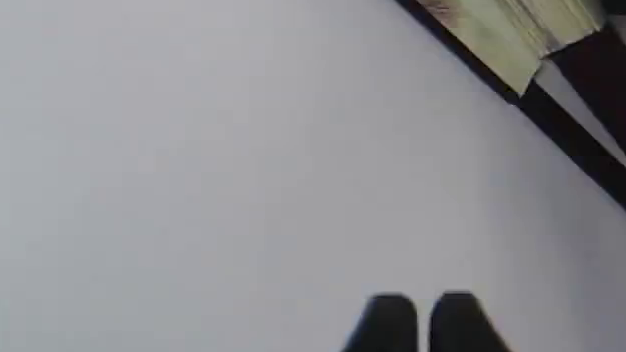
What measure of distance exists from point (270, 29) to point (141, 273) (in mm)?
75

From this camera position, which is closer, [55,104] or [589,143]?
[55,104]

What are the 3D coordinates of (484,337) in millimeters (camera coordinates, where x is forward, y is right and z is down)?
(102, 20, 18)

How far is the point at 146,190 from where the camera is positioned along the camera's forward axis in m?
0.23

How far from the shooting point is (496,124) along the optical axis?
27.7 centimetres

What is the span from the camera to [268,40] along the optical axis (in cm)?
25.1

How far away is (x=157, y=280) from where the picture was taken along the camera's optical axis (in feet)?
0.77

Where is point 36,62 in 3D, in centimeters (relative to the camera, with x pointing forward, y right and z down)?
(22.7, -6.6, -2.8)

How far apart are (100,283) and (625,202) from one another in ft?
0.55

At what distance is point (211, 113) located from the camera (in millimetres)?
243

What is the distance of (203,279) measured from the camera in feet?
0.78

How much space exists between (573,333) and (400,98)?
0.309 feet

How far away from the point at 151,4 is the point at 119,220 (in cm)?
5.7

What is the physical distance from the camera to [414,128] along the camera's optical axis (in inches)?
10.48

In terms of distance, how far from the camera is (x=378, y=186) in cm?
26.0

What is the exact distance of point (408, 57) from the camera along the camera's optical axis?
26.8 centimetres

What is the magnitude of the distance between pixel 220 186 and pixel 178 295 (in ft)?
0.10

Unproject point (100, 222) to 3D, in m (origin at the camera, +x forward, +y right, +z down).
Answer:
(0.229, -0.052, 0.011)

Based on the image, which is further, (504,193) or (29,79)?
(504,193)

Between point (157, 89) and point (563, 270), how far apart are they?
138 millimetres
